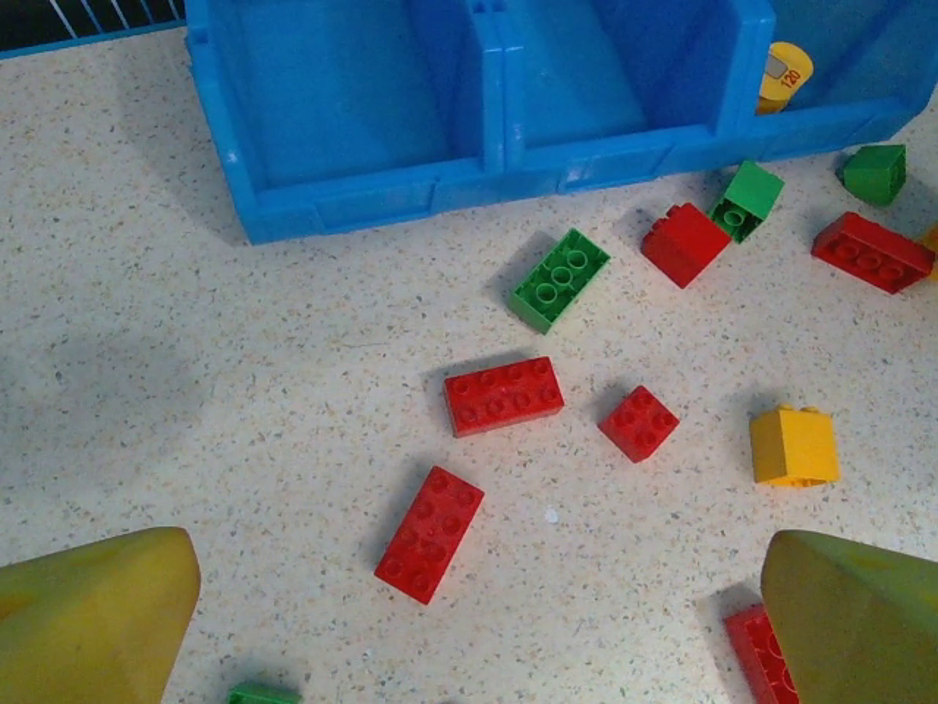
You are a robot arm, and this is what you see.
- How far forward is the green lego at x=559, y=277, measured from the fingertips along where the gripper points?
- About 10.8in along the axis.
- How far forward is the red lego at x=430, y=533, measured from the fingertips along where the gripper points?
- About 6.0in along the axis.
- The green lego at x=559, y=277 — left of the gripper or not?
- no
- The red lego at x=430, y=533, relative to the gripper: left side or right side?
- Left for the red lego at x=430, y=533.
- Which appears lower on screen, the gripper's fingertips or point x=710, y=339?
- The gripper's fingertips are lower in the picture.
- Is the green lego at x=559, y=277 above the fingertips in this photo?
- Yes.
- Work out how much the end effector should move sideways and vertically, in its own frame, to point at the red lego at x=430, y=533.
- The sideways and vertical offset from the gripper's axis to the red lego at x=430, y=533 is 0.9in left and 5.7in down.
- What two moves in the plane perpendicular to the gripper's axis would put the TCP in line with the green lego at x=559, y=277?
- It's 2.0in right and 1.9in down in the gripper's frame.
